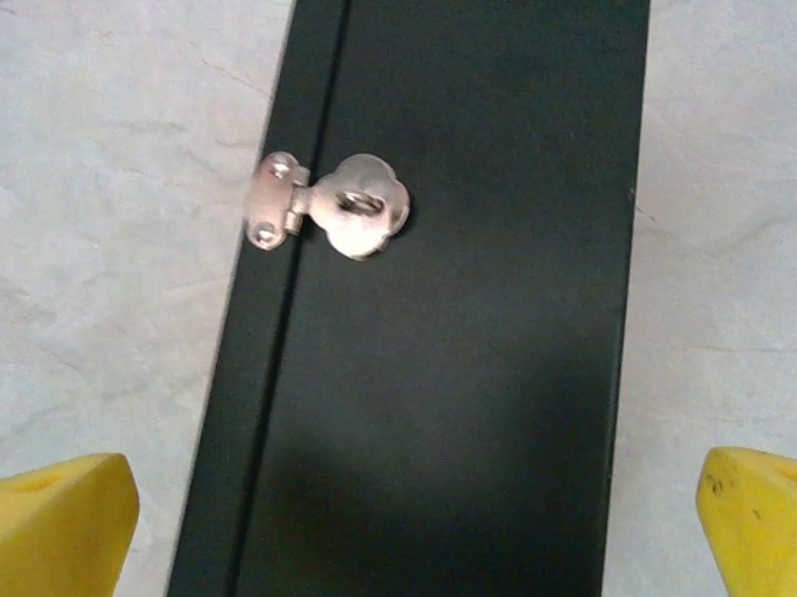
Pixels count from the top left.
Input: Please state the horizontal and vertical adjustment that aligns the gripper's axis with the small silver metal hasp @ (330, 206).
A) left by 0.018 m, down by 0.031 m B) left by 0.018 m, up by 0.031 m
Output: B) left by 0.018 m, up by 0.031 m
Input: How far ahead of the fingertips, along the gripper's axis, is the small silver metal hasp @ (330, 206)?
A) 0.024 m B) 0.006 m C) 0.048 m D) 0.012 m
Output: C) 0.048 m
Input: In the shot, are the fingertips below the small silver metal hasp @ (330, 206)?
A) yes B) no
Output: A) yes
